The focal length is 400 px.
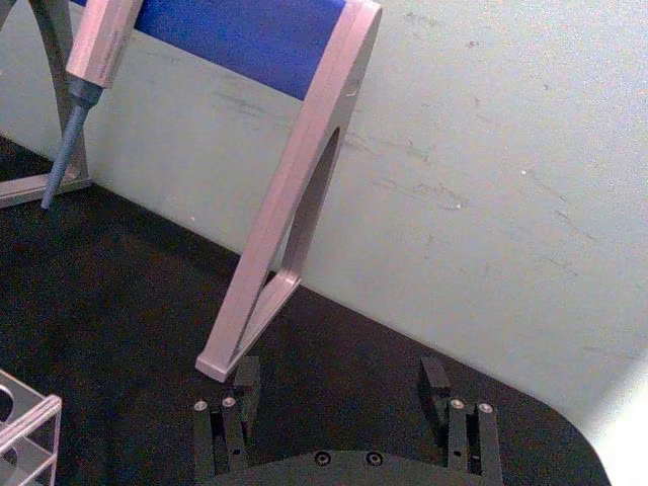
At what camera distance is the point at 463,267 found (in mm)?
398

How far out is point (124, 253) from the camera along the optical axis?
386mm

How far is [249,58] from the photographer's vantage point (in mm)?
265

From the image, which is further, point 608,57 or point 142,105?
point 142,105

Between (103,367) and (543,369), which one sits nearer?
(103,367)

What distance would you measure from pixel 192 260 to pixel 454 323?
0.282 m

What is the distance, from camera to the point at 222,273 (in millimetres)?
414

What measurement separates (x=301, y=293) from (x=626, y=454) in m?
0.380

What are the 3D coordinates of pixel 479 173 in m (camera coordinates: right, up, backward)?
(0.145, 0.064, -0.365)

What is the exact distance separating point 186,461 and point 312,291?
0.229 meters

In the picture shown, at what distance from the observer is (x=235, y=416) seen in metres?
0.132

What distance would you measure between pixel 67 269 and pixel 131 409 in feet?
0.506

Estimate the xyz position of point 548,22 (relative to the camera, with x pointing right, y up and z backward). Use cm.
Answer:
(18.1, 17.6, -31.5)

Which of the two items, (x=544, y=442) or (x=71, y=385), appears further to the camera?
(x=544, y=442)

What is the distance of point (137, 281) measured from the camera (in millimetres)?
359

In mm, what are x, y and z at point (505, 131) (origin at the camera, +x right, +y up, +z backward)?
(162, 98, -348)

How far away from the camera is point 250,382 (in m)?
0.147

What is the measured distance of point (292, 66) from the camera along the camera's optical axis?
0.259m

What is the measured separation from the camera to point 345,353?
0.372 m

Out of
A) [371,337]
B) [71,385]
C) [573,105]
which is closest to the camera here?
[71,385]

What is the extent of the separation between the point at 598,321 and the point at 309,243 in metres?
0.289

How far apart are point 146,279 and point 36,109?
29.1 centimetres

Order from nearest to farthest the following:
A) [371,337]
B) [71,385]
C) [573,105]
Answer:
1. [71,385]
2. [573,105]
3. [371,337]
